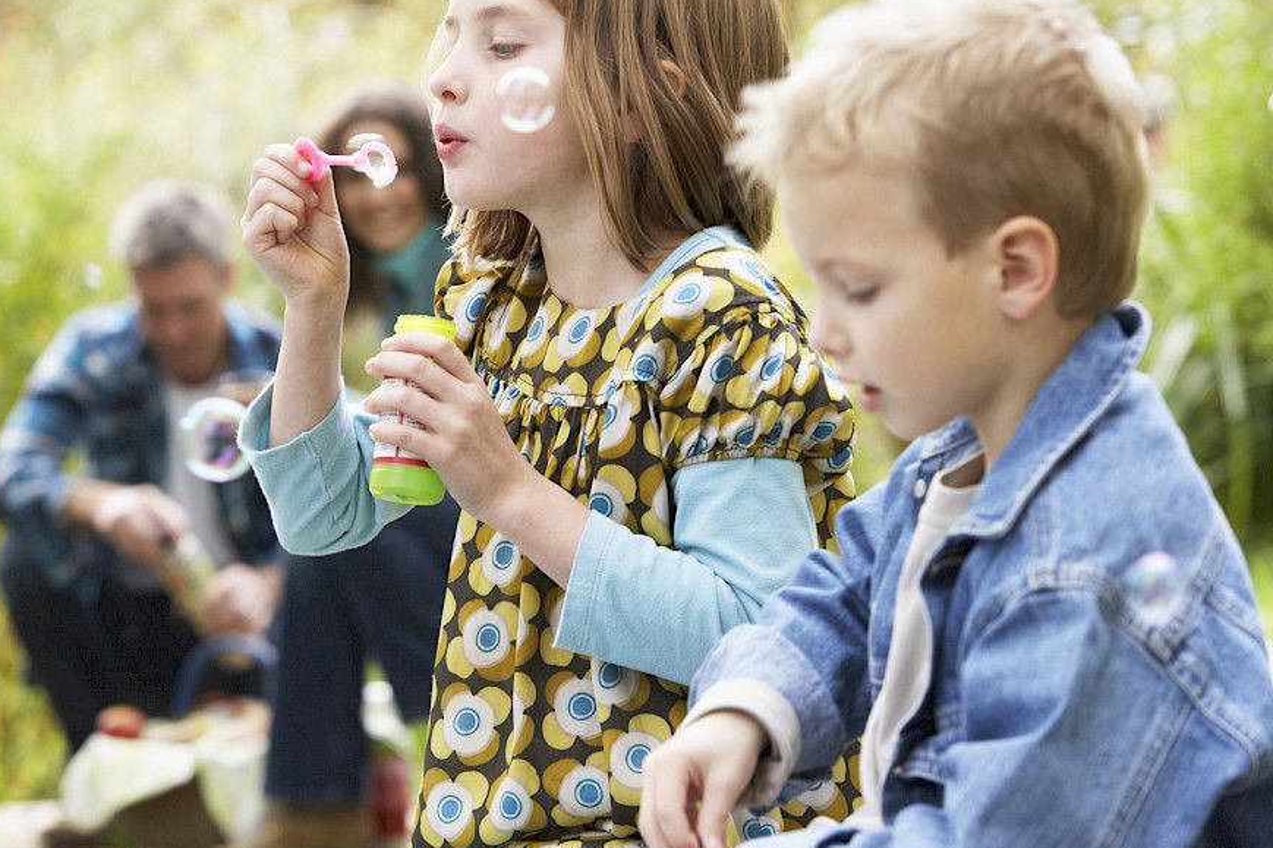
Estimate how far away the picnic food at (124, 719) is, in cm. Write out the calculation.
Edges: (96, 721), (147, 721)
Actual span ≈ 9.5 cm
Apparent span = 147 - 96 = 51 px
Focal length ≈ 1910 px
Depth = focal length · actual span / apparent span = 1910 · 9.5 / 51 = 355.8 cm
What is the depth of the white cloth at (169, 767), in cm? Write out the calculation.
Edges: (62, 774), (263, 778)
Actual span ≈ 36.2 cm
Apparent span = √((263 - 62)² + (778 - 774)²) = 201 px
Depth = focal length · actual span / apparent span = 1910 · 36.2 / 201 = 344.0 cm
